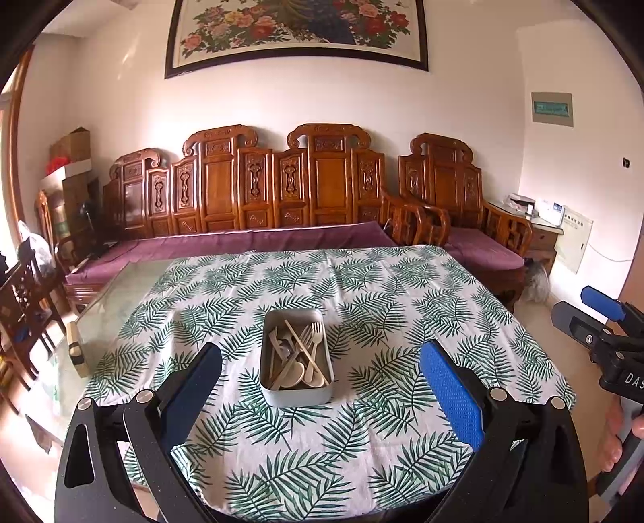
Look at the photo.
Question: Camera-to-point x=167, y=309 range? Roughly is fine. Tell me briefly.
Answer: Approximately 23 inches.

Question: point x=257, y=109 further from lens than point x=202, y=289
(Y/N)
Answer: Y.

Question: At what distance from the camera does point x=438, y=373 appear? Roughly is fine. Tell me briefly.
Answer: It's 4 inches away.

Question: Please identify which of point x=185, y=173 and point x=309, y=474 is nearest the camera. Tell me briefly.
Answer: Point x=309, y=474 sits closer.

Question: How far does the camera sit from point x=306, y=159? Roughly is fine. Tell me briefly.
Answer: Estimated at 55 inches.

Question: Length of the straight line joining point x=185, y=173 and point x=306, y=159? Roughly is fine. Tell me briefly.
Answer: 31 inches or so.

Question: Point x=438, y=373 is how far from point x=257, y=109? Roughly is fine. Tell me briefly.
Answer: About 65 inches apart.

